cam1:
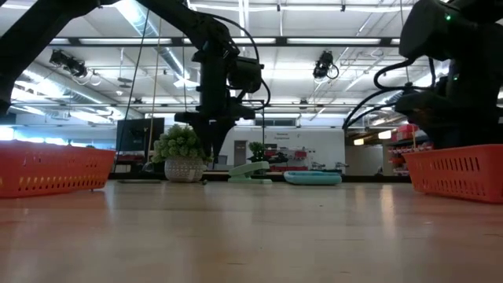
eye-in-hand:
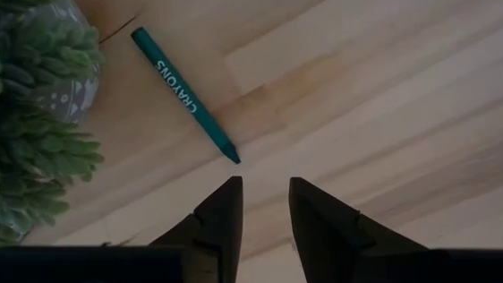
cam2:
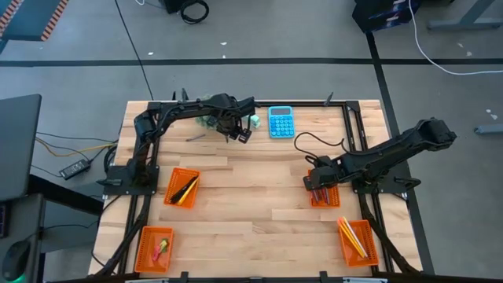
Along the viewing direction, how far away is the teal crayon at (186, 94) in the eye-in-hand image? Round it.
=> Roughly 6 in.
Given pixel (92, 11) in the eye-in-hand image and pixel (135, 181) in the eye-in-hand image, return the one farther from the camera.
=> Probably pixel (135, 181) in the eye-in-hand image.
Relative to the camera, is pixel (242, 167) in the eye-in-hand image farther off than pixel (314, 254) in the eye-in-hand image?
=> Yes.
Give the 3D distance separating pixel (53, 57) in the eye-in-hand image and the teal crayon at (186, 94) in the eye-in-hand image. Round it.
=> That's roughly 3 in.
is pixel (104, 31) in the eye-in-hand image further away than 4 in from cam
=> Yes.
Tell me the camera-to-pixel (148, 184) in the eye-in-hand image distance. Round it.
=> Approximately 7 in.
